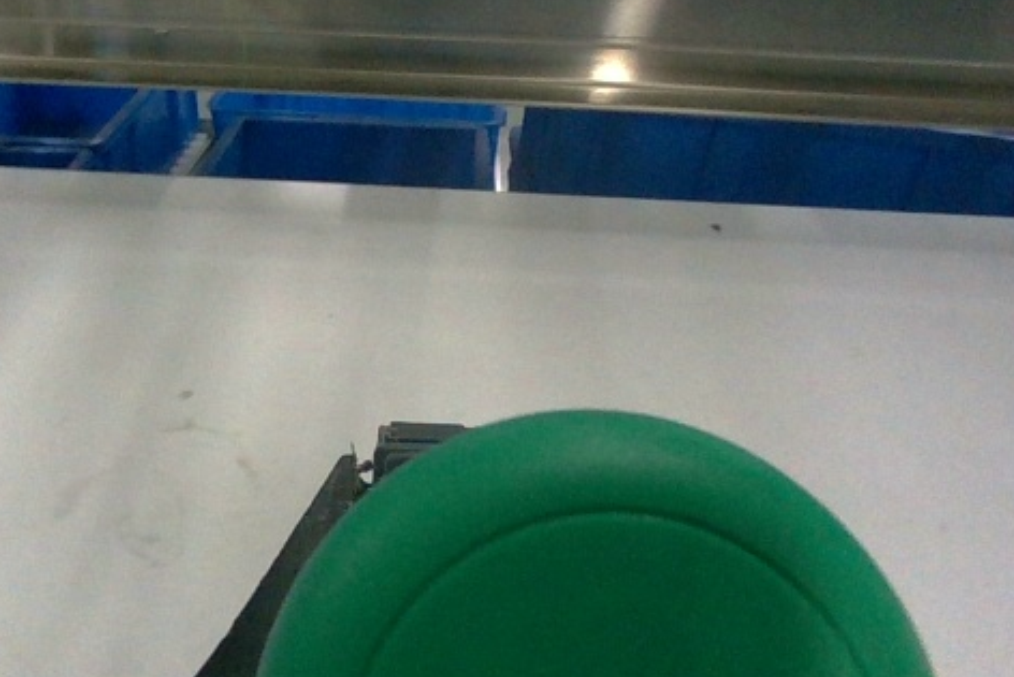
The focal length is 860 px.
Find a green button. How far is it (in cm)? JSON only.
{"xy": [602, 622], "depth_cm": 6.4}
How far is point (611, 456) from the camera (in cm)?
7.0
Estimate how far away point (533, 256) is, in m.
0.47
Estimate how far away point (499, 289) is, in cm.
44.7
